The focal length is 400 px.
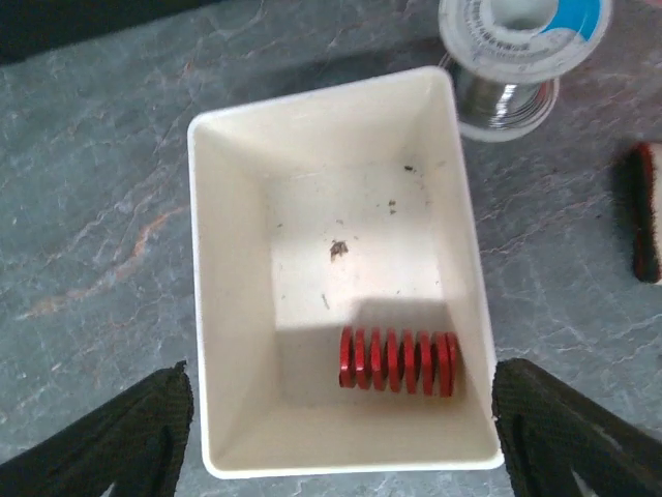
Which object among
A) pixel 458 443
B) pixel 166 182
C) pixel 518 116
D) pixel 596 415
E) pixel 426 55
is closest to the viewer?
pixel 596 415

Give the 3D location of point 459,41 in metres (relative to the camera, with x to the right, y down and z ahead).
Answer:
(0.053, -0.083, 0.161)

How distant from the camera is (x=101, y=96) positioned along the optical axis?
0.265 metres

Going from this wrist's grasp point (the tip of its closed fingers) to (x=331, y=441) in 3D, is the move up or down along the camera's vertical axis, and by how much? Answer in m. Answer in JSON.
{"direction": "down", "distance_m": 0.047}

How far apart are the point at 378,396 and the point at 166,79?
231mm

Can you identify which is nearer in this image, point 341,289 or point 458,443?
point 458,443

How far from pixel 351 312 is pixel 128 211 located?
152 mm

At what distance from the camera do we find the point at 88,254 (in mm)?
250

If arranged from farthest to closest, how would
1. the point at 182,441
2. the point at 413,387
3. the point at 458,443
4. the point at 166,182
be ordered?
the point at 166,182 > the point at 413,387 > the point at 458,443 > the point at 182,441

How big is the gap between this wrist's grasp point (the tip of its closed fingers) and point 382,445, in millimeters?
78

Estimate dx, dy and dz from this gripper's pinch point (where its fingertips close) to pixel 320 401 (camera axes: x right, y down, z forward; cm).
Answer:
(-0.5, 4.7, 11.2)

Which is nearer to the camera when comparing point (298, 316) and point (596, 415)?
point (596, 415)

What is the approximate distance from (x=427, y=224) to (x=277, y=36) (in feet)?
0.486

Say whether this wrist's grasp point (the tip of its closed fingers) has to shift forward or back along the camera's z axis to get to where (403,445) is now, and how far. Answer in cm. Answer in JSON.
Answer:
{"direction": "forward", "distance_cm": 5.8}

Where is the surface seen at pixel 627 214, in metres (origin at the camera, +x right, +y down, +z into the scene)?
(0.146, -0.016, 0.194)

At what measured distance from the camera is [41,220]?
0.854 ft

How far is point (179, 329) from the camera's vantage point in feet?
0.761

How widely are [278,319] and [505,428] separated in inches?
6.00

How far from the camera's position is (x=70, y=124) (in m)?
0.267

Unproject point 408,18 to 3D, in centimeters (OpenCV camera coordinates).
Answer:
(4.6, -13.2, 23.1)

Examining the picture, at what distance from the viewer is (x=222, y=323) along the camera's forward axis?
0.169 metres

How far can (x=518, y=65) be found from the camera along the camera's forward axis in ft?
0.511

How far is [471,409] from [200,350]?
0.113 metres

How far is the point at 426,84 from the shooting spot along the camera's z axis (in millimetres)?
153

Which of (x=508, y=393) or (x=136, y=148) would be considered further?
(x=136, y=148)

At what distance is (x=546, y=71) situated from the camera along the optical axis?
153mm

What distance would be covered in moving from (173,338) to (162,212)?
7.5cm
